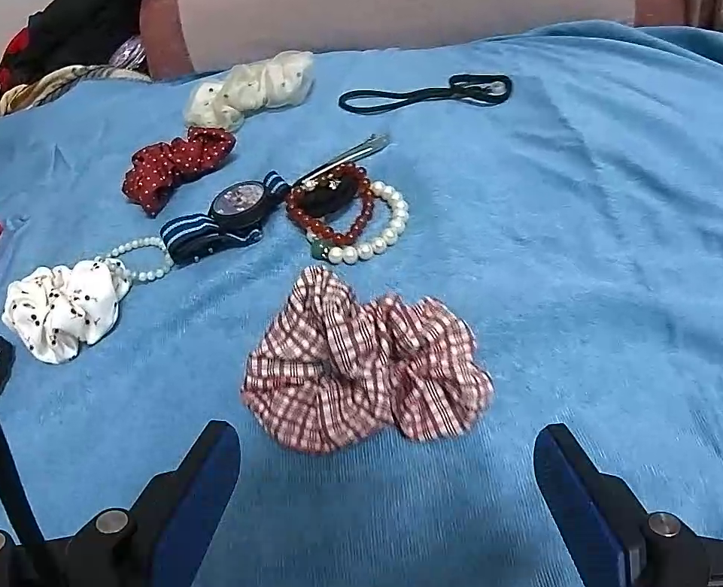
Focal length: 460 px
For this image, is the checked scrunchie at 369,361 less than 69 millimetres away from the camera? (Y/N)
N
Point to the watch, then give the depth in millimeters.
244,203, 282 millimetres
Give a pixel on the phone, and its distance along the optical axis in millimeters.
Not in this picture
